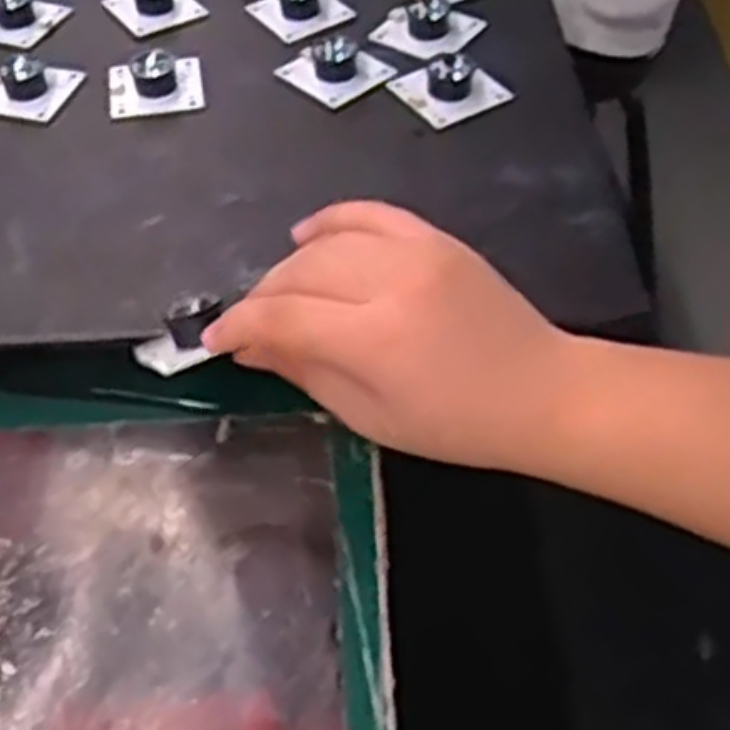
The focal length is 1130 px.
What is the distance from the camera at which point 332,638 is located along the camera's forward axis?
384mm

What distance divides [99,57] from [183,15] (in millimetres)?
57

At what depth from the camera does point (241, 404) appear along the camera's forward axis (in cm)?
44.5

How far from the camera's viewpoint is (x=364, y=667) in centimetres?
37.6

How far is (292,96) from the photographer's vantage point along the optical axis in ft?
1.755

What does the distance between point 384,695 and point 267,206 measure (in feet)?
0.699

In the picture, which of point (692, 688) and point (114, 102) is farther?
point (692, 688)

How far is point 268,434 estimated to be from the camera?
0.439 meters

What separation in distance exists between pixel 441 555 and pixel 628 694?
161mm

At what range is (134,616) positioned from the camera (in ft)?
1.281

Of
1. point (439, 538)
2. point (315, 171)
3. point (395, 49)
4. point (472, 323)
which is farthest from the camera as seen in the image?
point (439, 538)

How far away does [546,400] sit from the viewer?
369mm

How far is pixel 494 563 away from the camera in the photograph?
79.3cm

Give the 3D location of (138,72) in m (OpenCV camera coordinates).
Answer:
(-0.109, -0.140, 0.532)

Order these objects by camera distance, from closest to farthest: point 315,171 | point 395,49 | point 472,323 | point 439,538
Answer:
point 472,323
point 315,171
point 395,49
point 439,538

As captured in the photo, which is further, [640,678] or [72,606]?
[640,678]

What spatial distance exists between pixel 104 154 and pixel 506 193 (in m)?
0.181

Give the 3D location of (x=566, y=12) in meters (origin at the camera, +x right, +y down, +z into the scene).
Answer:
(0.180, -0.316, 1.012)

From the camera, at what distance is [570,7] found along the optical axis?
3.301ft

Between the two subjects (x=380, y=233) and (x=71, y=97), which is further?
(x=71, y=97)

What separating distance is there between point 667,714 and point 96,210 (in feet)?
1.814

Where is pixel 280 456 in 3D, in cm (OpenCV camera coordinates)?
(-3.3, 3.5, 43.2)

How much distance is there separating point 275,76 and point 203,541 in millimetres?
247
